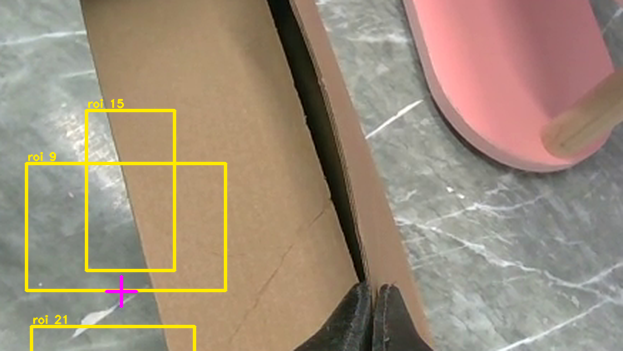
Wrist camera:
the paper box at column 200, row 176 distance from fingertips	74 millimeters
